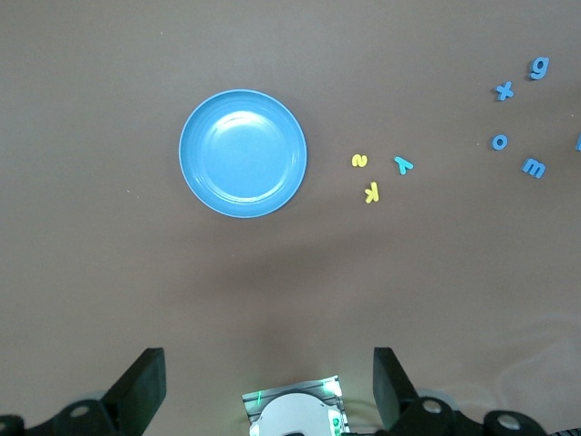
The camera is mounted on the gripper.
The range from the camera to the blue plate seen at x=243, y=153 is 568 millimeters.
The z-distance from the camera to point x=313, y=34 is 535 millimeters.
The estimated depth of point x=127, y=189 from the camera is 579 millimeters.
